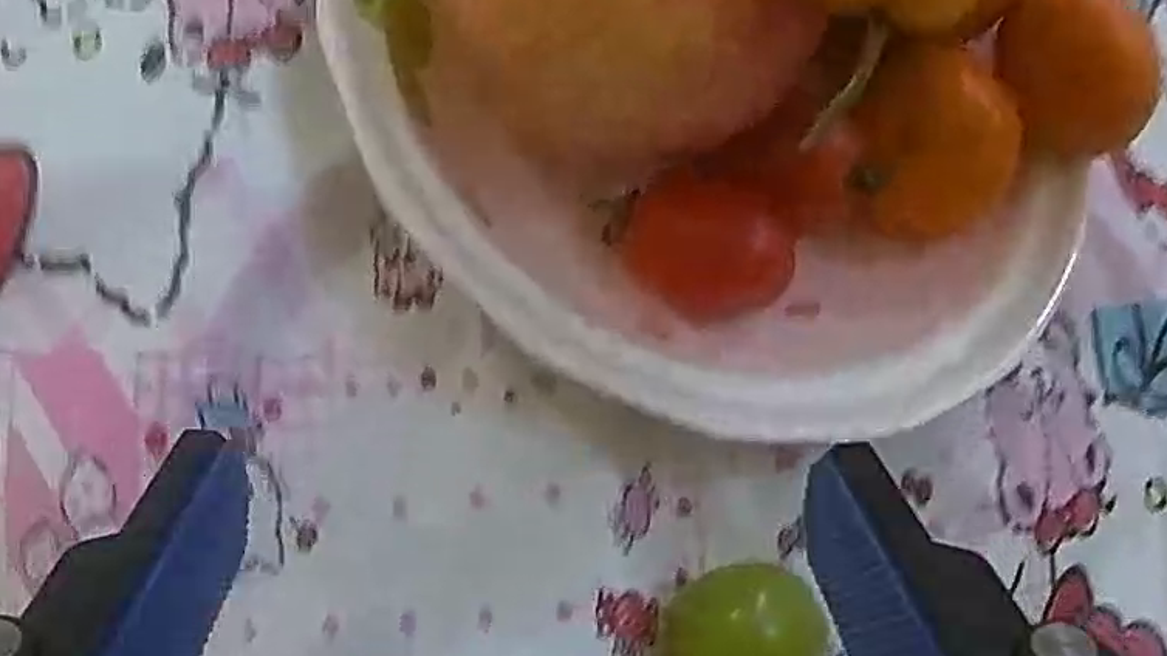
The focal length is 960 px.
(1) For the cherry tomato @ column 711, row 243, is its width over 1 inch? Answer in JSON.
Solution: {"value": true}
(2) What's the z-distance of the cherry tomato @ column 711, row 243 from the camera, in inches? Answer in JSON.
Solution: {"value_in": 7.5}
